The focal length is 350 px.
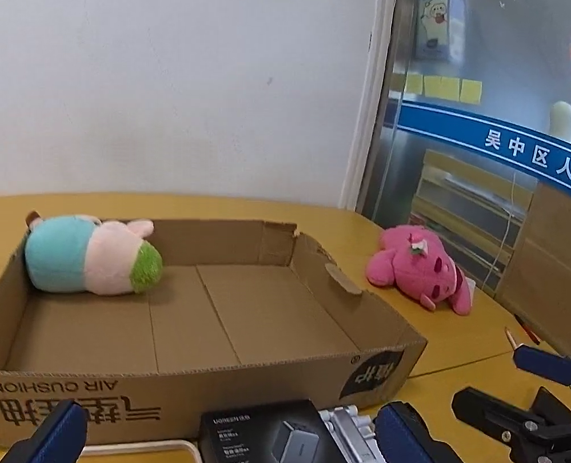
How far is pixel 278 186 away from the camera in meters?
1.11

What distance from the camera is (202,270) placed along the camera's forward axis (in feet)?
1.76

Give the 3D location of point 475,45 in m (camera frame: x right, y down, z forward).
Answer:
(0.586, -0.588, 0.843)

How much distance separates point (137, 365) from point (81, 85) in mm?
790

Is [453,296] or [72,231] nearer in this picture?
[72,231]

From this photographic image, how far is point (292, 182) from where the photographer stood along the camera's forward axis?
3.711 feet

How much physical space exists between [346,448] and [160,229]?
405 mm

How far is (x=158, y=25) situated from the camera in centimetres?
78.8

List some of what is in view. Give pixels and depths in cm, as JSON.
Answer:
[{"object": "blue-and-pink plush toy", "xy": [91, 262], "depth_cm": 37.2}]

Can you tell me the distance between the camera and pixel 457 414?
14.5 centimetres

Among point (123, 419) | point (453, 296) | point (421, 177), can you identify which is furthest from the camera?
point (421, 177)

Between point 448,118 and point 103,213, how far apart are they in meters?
0.99

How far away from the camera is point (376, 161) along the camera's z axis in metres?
1.20

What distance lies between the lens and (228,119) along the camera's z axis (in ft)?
3.18

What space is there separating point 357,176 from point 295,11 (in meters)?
0.59

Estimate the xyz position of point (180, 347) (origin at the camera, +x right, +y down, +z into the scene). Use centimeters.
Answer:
(-11.4, 12.6, 35.7)

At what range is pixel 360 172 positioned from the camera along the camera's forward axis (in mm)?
1214

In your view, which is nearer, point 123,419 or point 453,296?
point 123,419
